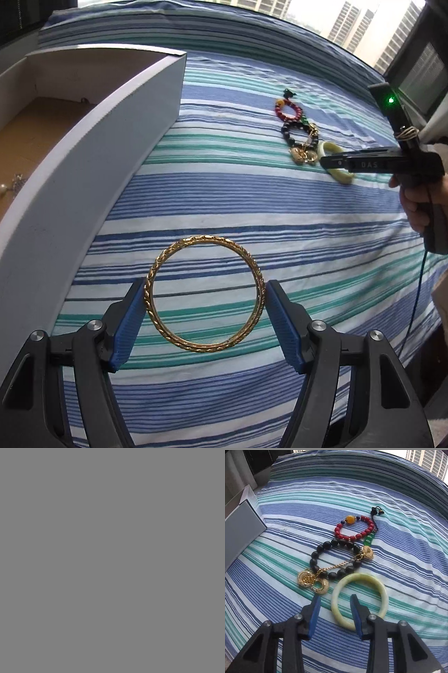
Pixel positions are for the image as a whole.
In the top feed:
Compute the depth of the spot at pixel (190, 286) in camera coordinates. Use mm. 175 mm.
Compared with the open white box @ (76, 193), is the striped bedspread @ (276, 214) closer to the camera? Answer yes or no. No.
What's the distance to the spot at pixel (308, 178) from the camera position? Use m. 0.272 m.
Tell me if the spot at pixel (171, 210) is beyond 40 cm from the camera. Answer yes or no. No.
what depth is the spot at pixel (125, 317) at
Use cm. 7.2 cm.
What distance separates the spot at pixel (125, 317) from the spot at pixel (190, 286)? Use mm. 106 mm.
